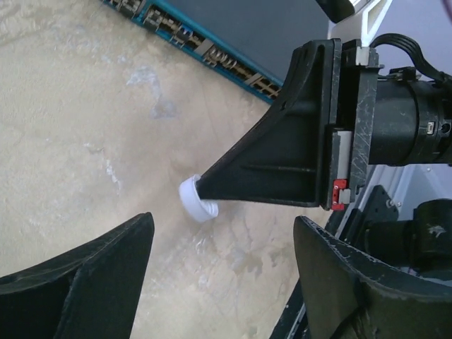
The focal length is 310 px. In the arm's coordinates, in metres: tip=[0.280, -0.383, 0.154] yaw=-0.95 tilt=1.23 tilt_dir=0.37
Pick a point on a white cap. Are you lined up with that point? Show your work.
White cap: at (201, 208)
Spot straight below the gripper: (133, 240)
Offset right in the image ≈ 0.011 m
Offset up in the image ≈ 0.014 m
Image right, in the arm's axes = (cos(yaw), sin(yaw)) = (cos(-0.95), sin(-0.95)) = (0.582, -0.813)
Image up, in the arm's axes = (-sin(yaw), cos(yaw)) = (0.813, 0.582)
Move = offset right × image right + offset up × image up = 0.011 × (0.582, -0.813) + 0.014 × (0.813, 0.582) = (0.018, -0.001) m
Target = tip + move = (0.280, -0.383) + (0.018, -0.001) = (0.298, -0.384) m
Length of the move = √(0.018² + (-0.001)²) = 0.018 m
Lined up (within 0.02 m)? 0.018 < 0.02, so yes
